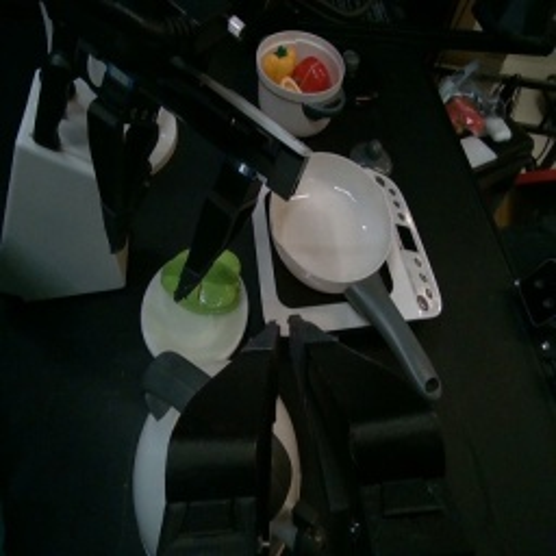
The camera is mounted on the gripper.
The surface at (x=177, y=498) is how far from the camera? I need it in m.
The surface at (x=177, y=498) sits about 0.069 m away.
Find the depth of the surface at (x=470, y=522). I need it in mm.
That's 275 mm.
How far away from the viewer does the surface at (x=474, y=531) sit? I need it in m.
Estimated at 0.273 m.
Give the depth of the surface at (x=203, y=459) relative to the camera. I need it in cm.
Depth: 7.0 cm.
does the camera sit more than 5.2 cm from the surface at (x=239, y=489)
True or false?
True.
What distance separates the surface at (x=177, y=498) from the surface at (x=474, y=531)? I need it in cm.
It's about 29.6 cm.
